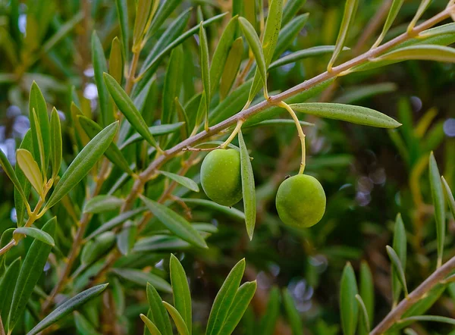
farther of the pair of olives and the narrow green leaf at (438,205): The narrow green leaf
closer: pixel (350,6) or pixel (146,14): Pixel (350,6)
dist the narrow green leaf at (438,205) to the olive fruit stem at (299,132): 3.7 inches
